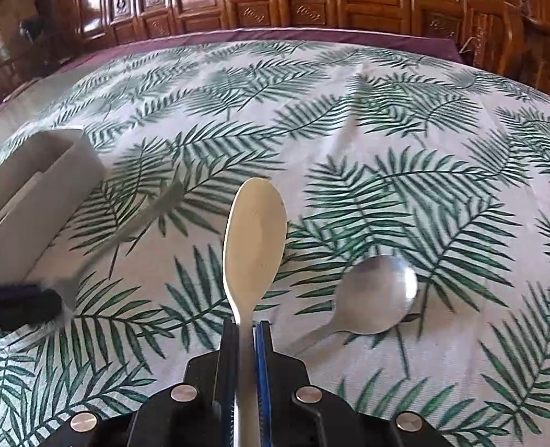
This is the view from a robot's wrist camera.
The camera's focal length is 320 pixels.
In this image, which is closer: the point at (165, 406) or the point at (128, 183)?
point at (165, 406)
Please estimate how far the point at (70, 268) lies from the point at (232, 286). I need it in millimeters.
169
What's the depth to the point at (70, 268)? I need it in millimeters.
217
